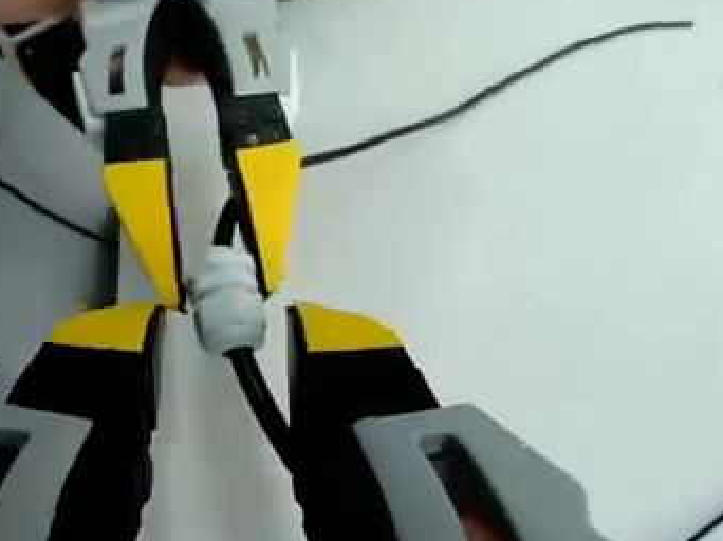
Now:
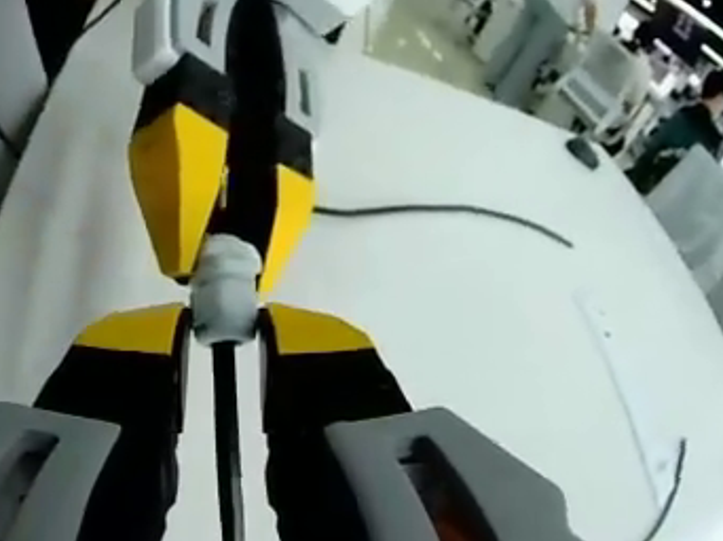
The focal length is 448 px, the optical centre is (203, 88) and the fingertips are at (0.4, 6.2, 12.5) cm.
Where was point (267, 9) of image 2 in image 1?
[192, 3]
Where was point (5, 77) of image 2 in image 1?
[69, 185]
